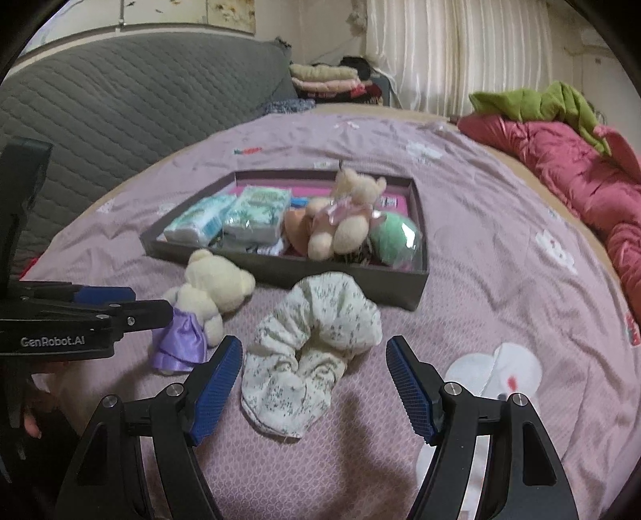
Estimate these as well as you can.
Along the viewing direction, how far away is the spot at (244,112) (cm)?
100.4
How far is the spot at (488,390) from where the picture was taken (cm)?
12.0
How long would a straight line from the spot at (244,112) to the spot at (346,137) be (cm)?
76.6
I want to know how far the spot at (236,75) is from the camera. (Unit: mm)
884
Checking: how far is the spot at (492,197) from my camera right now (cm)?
33.0
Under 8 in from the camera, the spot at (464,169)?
nope
